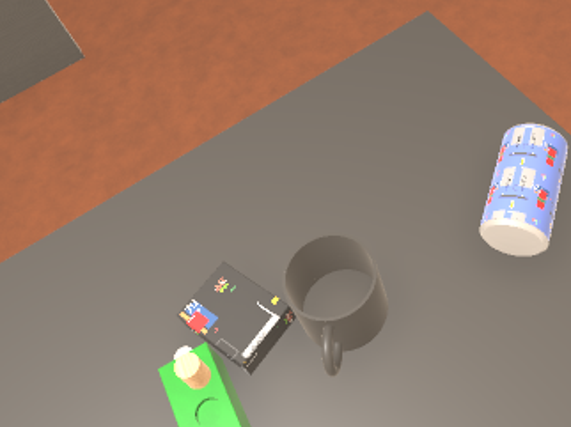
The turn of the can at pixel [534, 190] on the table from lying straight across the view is 68°.
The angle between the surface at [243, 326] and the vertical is 90°.
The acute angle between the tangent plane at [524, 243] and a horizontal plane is 90°.
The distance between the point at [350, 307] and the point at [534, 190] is 21.3 cm.
